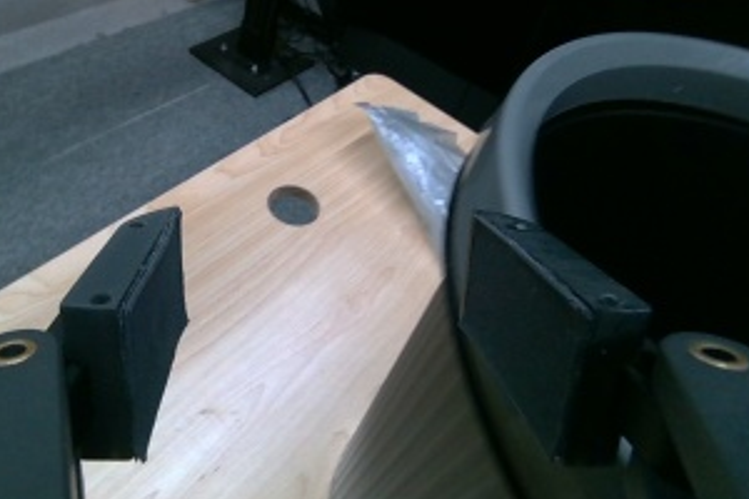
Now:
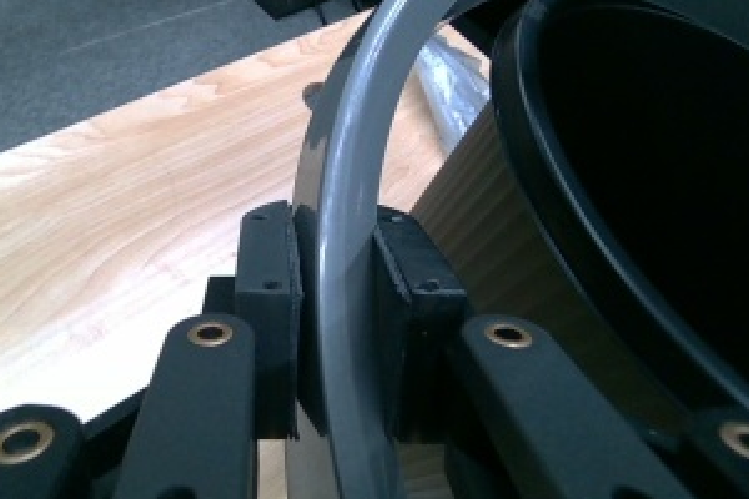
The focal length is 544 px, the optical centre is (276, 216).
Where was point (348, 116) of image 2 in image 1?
moved
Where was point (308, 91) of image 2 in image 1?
[274, 196]
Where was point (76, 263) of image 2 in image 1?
hidden
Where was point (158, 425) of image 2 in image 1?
on the gripper
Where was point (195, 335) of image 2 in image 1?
on the gripper
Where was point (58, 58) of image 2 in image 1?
[41, 168]
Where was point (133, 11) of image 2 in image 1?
[112, 110]
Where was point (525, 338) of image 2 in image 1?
on the gripper
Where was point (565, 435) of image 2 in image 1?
on the gripper
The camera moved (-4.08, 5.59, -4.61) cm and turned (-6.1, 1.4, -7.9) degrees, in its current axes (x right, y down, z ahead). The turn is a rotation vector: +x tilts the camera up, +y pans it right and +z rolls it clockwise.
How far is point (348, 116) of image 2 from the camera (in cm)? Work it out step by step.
In image 1: it moved, so can't triangulate
Depth by eye ≈ 9.2 cm
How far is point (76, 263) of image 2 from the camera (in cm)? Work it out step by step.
In image 1: hidden, so can't triangulate
Depth by eye ≈ 39.1 cm
